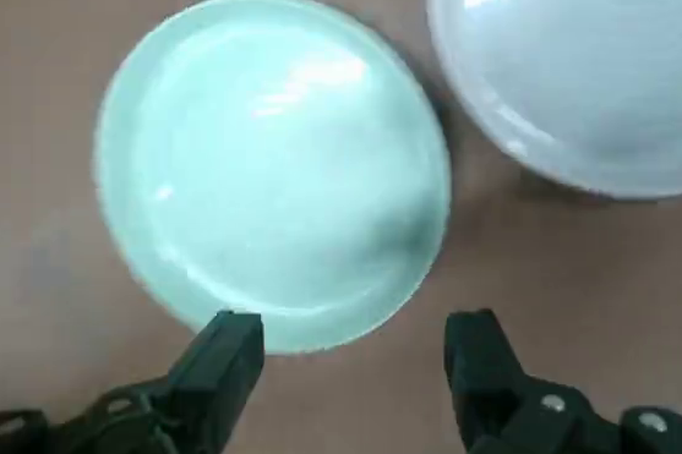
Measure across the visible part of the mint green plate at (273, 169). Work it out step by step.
Real size ~ 18.6 cm
Edge pixels: (100, 111), (445, 230)
Size in pixels = sqrt((445 - 100)**2 + (230 - 111)**2) = 365 px
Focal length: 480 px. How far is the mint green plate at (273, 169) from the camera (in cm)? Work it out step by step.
Depth = focal length * real size / size in pixels = 480 * 18.6 / 365 = 24.5 cm
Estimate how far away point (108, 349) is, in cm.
30.1
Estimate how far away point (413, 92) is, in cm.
21.8
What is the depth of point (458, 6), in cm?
21.7
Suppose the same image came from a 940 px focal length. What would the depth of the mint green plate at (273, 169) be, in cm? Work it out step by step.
Depth = focal length * real size / size in pixels = 940 * 18.6 / 365 = 47.9 cm
